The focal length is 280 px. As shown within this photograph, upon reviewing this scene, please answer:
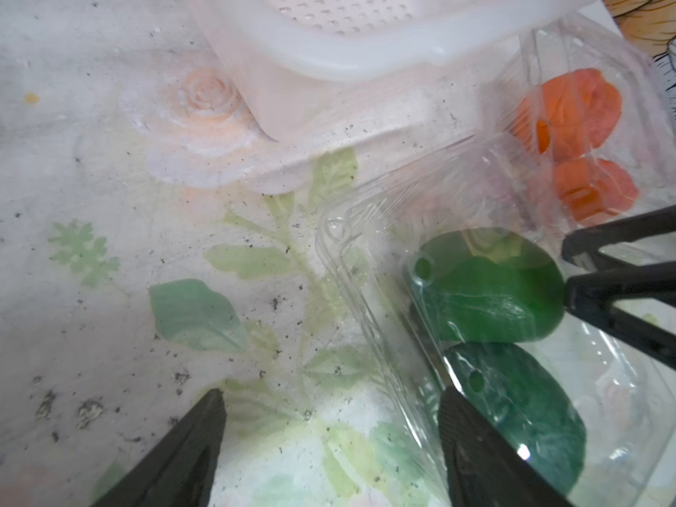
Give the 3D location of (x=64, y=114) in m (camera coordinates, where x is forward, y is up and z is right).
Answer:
(0.143, 0.067, -0.141)

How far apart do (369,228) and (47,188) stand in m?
0.168

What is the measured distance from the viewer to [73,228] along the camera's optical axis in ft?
0.441

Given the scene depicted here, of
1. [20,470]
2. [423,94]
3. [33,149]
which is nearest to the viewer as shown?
[20,470]

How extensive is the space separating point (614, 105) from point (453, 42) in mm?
203

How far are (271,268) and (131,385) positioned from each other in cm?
8.0

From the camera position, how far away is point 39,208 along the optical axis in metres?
0.132

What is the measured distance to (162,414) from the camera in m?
0.131

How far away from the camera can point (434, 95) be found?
0.230m

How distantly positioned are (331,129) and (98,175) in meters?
0.134

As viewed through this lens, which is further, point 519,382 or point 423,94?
point 423,94

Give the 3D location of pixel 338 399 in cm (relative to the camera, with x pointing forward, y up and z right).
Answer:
(15.7, -7.4, 0.0)

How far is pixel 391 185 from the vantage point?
0.647 feet

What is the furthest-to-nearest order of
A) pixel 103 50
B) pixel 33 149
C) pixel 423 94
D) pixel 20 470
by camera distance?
pixel 423 94, pixel 103 50, pixel 33 149, pixel 20 470

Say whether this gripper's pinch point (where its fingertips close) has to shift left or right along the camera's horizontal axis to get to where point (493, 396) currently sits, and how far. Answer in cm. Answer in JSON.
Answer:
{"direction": "right", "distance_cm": 6.8}

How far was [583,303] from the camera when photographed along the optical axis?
4.73 inches

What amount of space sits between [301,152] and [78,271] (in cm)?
12.9

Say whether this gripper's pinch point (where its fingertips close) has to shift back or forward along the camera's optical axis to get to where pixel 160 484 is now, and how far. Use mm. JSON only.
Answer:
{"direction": "back", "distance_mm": 34}

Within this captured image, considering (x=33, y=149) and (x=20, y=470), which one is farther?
(x=33, y=149)

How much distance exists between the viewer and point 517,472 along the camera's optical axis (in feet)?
0.208

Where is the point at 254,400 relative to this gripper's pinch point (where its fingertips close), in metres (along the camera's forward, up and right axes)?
(0.047, -0.021, -0.041)

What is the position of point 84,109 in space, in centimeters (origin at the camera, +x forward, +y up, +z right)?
(14.7, 7.1, -13.4)

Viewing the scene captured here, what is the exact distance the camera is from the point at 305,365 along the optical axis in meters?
0.155

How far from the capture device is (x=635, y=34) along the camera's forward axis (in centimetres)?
42.3

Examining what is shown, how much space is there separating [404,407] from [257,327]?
0.095 metres

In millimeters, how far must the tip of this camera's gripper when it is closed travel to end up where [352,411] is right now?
70

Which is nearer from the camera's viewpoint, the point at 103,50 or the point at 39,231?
the point at 39,231
